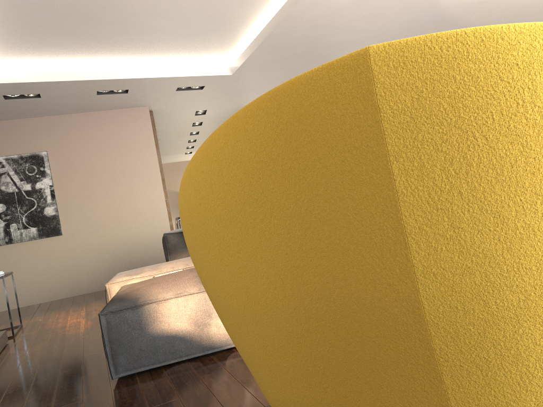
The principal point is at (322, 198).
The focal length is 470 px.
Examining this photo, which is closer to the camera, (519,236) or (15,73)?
(519,236)

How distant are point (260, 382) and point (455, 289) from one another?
641 millimetres

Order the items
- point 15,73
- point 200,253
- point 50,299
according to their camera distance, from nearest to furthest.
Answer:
point 200,253 → point 15,73 → point 50,299

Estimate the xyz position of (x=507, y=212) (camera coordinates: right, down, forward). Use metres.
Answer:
(0.29, 0.02, 0.72)

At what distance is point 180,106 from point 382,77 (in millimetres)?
6925

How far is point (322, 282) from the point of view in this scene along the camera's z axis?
0.87m

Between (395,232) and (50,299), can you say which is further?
(50,299)

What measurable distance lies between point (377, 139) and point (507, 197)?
22 centimetres

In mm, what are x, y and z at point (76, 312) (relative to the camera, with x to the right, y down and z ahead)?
(-2614, 1211, 4950)

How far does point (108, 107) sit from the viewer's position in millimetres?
6528

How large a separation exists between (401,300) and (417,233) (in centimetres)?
13

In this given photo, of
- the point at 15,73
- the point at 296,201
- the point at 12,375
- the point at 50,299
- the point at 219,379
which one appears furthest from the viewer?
the point at 50,299

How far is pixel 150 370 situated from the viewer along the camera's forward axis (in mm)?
2558

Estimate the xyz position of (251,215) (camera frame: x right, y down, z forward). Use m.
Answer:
(-0.14, 0.03, 0.92)

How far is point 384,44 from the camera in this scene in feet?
2.40

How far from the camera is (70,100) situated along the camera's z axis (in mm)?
5882

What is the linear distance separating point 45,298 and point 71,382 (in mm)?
4412

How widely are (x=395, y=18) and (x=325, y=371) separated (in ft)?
15.3

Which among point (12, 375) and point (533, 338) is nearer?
point (533, 338)

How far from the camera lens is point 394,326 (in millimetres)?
839

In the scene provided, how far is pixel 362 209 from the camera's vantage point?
791mm

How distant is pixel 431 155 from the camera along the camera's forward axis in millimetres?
729

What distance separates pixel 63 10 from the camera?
3.92 meters
